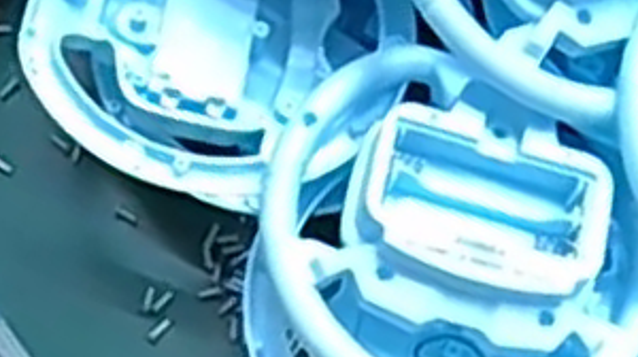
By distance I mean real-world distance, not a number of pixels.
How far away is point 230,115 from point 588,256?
0.101m

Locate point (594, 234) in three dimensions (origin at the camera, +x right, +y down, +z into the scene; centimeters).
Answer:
(6.7, 1.4, 32.1)

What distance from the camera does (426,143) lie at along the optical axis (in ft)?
1.075

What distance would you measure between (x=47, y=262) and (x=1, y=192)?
2.5cm

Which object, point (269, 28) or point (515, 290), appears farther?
point (269, 28)

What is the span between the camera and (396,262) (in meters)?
0.317

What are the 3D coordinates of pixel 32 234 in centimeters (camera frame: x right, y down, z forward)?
(-8.0, 1.6, 37.4)

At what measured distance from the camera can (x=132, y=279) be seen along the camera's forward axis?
0.369 metres

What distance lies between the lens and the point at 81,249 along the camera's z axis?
37.3 centimetres

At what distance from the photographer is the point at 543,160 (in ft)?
1.084

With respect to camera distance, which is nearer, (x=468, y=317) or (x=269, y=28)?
(x=468, y=317)

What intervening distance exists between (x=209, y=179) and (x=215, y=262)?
0.139ft

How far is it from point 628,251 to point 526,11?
7.0cm

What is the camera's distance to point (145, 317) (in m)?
0.365

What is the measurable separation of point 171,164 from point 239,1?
5.7 cm

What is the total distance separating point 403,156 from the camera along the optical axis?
328mm

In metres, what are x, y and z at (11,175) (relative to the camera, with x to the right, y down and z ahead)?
(-0.087, -0.001, 0.379)

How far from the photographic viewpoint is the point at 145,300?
366mm

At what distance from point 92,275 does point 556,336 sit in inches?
5.15

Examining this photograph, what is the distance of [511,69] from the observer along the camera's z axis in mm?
325

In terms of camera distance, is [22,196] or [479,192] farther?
[22,196]
